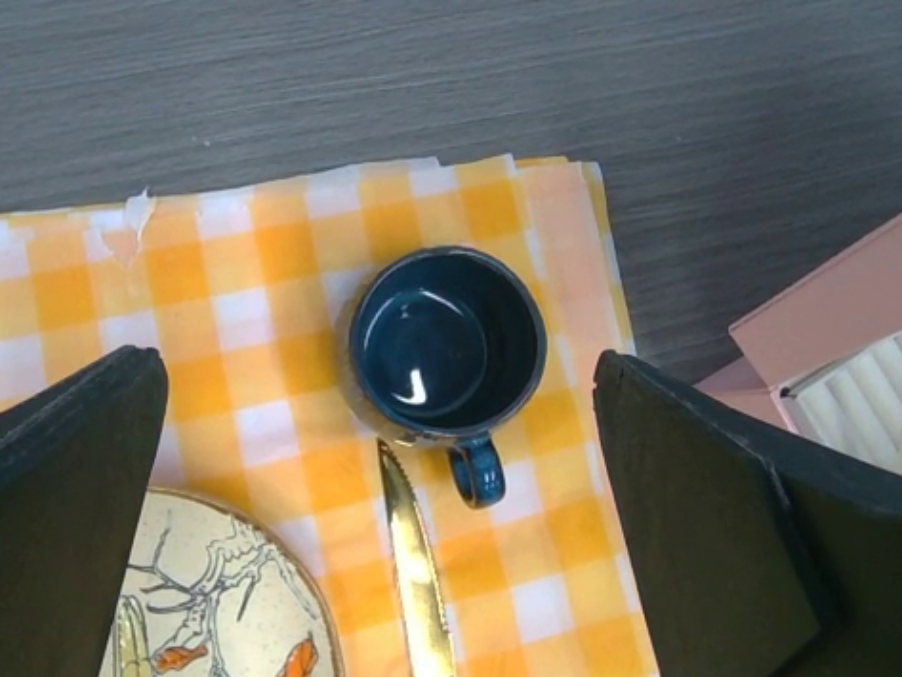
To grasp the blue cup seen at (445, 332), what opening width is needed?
7.4 cm wide.
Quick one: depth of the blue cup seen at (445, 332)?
Somewhere near 34.4 cm.
